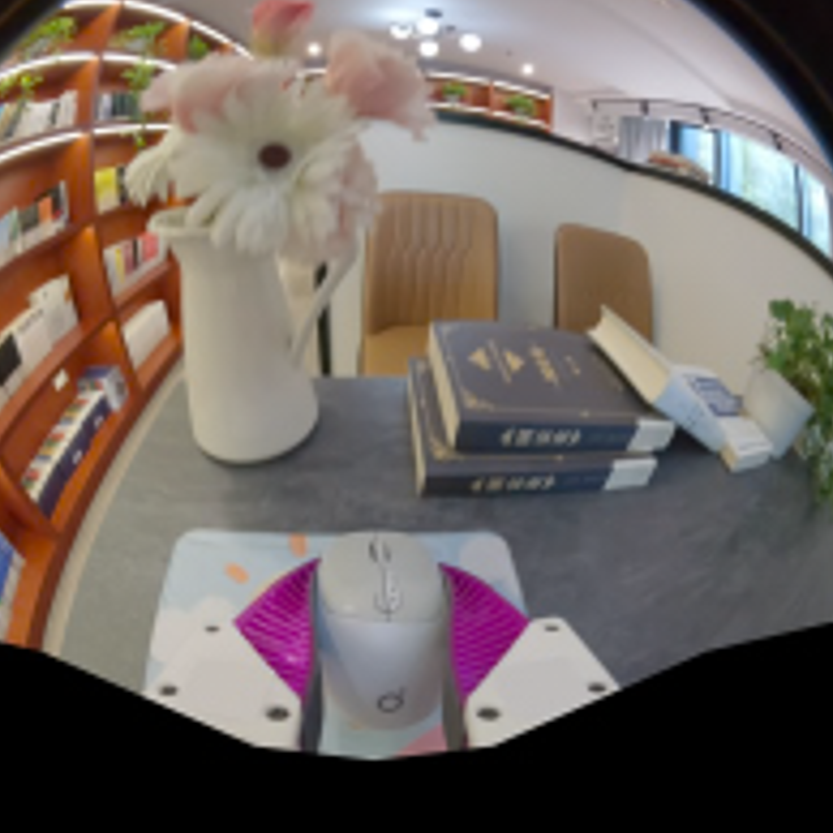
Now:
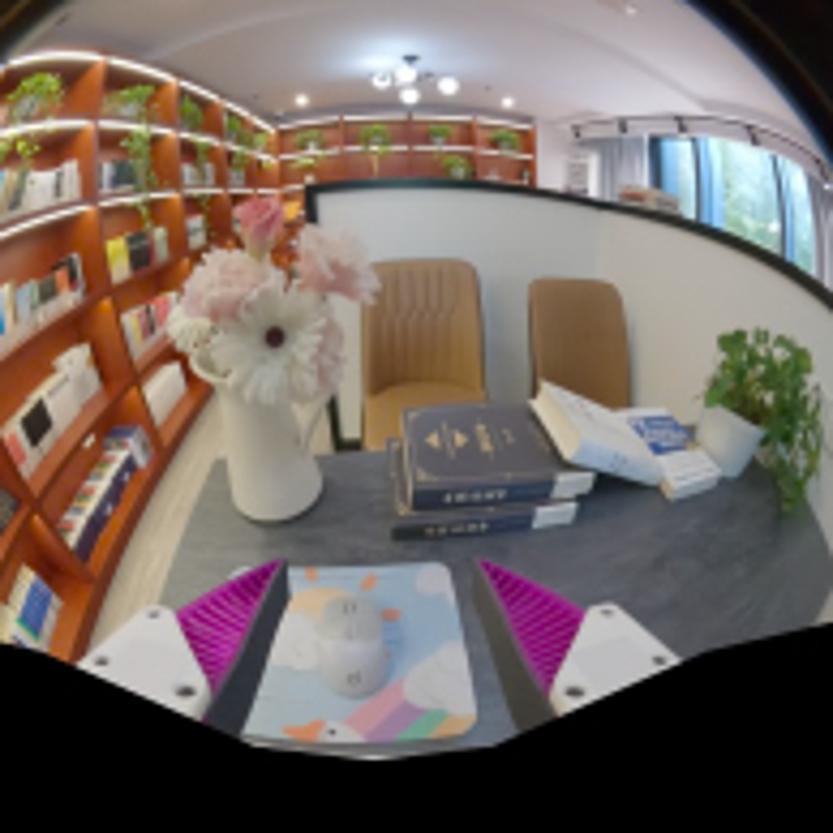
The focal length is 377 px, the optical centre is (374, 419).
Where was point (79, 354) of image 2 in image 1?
[56, 286]
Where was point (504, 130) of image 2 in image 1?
[521, 96]
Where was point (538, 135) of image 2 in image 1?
[556, 105]
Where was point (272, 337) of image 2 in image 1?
[270, 155]
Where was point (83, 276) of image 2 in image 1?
[68, 205]
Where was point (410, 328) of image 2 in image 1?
[419, 264]
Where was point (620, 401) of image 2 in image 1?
hidden
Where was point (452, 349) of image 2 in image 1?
[465, 292]
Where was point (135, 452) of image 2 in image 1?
[109, 394]
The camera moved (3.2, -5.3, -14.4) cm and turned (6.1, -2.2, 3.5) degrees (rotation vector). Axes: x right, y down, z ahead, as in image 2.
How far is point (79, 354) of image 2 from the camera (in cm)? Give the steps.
Same point in image 1: (56, 286)
Lens distortion: too large to triangulate
Depth by eye ~ 122.8 cm
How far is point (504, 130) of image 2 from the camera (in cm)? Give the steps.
Same point in image 1: (521, 96)
Lens distortion: too large to triangulate
Depth by eye ~ 328.4 cm
